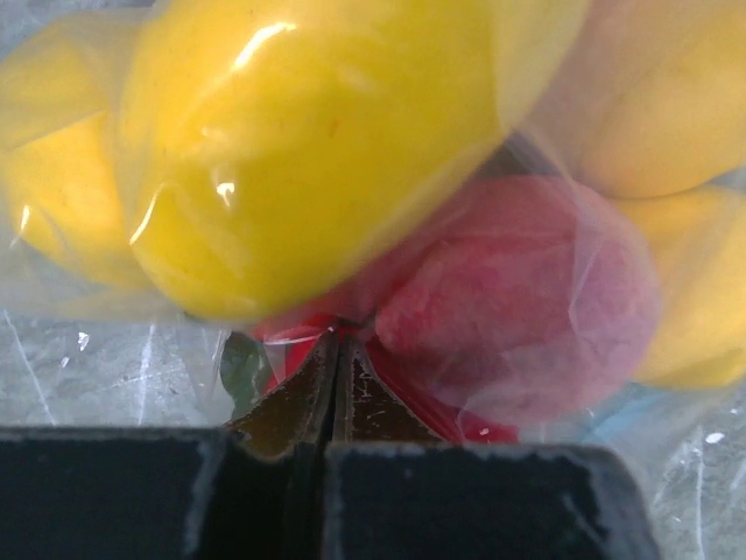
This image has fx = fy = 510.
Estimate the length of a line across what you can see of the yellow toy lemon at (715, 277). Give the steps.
Physical span ≈ 6.3 cm
Edge pixels: (705, 187), (727, 384)
Span in pixels = √((727 − 705)² + (384 − 187)²) = 198 px
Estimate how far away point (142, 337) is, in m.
0.20
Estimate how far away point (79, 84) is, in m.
0.12
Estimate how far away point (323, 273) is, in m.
0.09
